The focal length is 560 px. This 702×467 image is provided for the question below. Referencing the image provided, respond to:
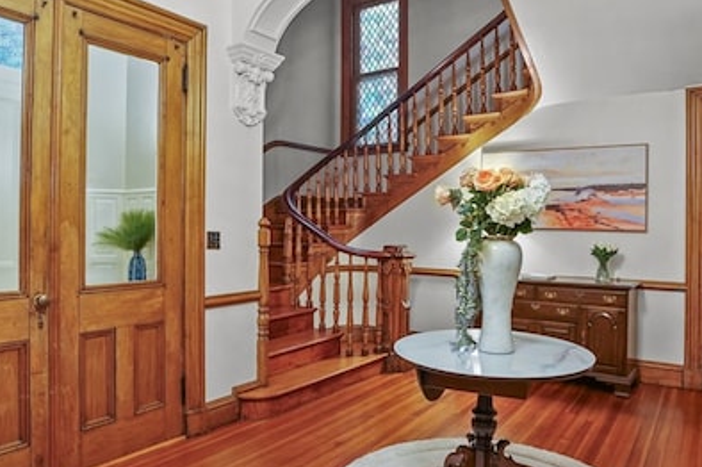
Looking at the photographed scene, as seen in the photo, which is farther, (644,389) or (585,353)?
(644,389)

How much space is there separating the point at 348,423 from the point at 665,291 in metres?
2.91

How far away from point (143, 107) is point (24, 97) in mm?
639

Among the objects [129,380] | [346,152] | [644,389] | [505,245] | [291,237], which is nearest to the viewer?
[505,245]

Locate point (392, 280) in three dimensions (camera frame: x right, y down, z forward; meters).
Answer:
(0.36, 0.41, 4.85)

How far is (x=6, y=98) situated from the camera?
263 centimetres

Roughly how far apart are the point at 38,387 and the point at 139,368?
552mm

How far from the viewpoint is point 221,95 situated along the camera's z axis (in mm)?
3581

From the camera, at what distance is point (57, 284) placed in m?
2.78

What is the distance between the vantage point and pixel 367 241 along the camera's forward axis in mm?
6095

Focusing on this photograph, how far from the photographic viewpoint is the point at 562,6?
14.0 ft

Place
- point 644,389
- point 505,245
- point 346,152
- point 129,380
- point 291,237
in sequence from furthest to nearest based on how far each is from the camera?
point 346,152, point 291,237, point 644,389, point 129,380, point 505,245

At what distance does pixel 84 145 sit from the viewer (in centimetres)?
290

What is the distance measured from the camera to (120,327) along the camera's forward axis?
3.06m

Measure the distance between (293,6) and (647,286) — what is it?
3601 mm

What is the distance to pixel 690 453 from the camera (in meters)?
3.18

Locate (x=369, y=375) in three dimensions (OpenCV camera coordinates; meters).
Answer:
(0.16, 1.19, 4.71)

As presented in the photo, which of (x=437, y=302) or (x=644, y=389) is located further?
(x=437, y=302)

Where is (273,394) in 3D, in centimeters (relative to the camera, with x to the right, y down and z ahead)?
(-51, 107, 375)

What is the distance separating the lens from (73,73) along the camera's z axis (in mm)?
2844

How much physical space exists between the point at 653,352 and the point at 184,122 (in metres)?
4.12

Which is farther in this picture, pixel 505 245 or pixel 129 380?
pixel 129 380

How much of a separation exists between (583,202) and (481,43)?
2.04 m
